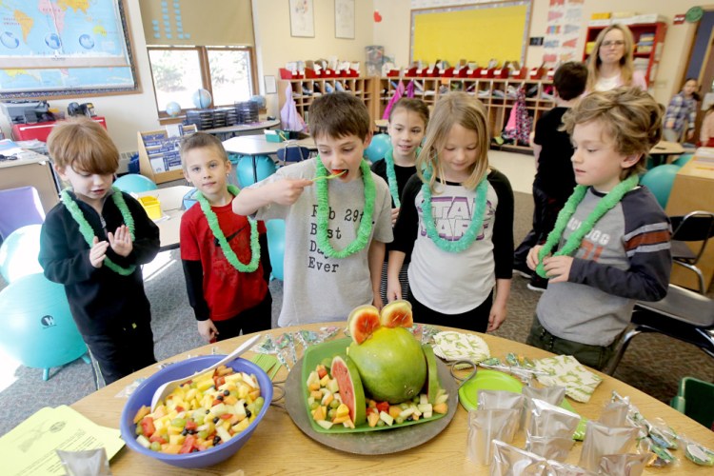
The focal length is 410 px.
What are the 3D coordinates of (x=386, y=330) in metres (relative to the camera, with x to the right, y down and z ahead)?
(0.07, 0.23, 1.01)

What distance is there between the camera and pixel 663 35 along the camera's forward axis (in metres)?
6.70

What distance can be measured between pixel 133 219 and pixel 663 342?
3425mm

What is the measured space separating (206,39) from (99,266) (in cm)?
690

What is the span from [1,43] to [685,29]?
9890 mm

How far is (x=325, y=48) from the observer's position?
923cm

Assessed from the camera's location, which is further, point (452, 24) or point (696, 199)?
point (452, 24)

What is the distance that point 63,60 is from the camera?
567cm

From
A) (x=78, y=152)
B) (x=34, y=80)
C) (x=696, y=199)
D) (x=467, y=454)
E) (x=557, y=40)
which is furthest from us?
(x=557, y=40)

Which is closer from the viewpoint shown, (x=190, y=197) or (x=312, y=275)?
(x=312, y=275)

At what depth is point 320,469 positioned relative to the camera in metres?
0.90

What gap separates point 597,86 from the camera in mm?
3365

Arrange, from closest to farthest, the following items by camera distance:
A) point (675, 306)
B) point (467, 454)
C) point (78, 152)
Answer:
point (467, 454), point (78, 152), point (675, 306)

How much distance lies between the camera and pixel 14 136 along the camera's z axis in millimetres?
5203

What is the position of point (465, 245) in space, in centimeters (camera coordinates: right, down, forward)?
(43, 3, 163)

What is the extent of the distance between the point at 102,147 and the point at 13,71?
5.44 metres

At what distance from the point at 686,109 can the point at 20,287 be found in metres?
8.75

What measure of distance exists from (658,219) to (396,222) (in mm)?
959

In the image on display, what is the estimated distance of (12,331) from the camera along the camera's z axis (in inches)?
91.4

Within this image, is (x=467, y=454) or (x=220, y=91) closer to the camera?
(x=467, y=454)

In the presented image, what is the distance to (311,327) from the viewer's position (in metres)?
1.42

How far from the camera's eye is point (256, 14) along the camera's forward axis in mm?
7746

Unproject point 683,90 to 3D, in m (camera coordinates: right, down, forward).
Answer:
(5.30, -2.39, 6.64)
